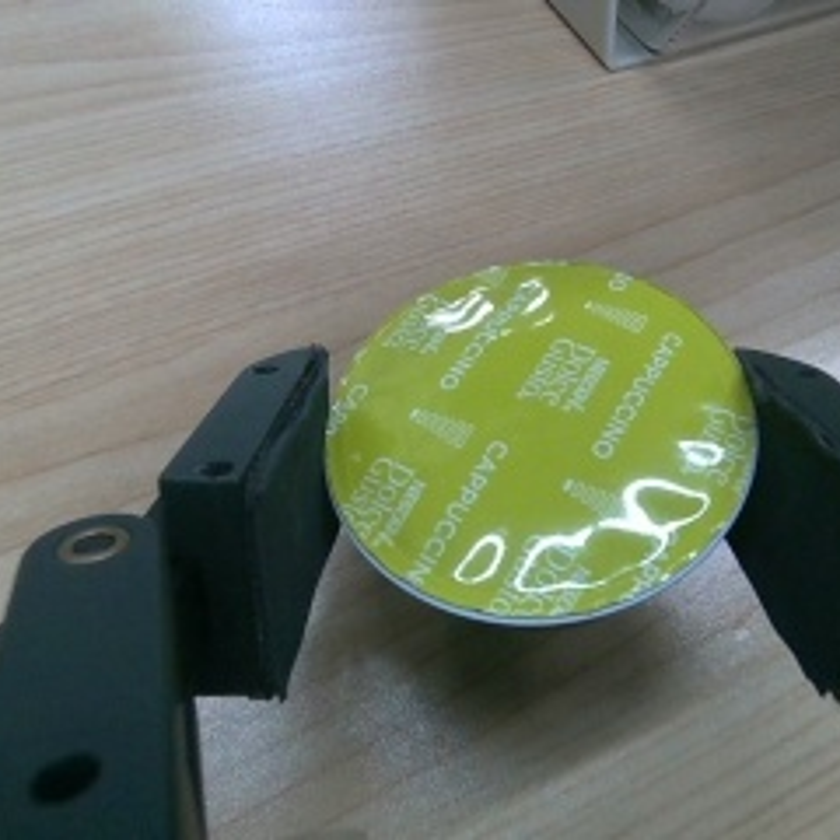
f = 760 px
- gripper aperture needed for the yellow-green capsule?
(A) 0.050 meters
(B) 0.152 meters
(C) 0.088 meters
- A
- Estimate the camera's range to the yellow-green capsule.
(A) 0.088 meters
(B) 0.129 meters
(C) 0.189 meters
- A
